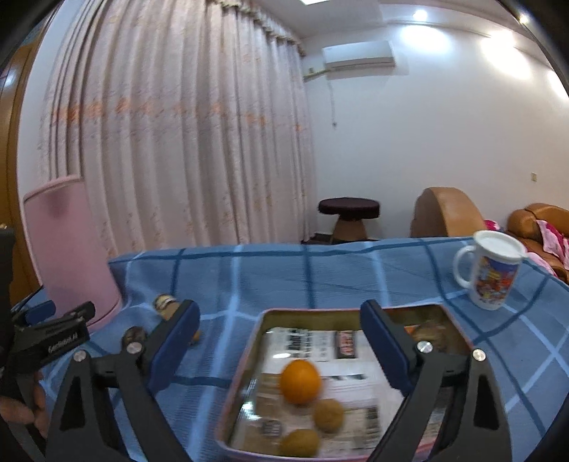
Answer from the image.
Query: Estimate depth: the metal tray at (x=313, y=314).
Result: about 21.2 cm
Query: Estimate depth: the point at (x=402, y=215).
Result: about 215.6 cm
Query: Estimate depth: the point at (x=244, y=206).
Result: about 152.6 cm
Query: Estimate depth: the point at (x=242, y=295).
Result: about 29.5 cm
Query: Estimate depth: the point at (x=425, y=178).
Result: about 186.5 cm
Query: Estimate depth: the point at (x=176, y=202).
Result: about 111.5 cm
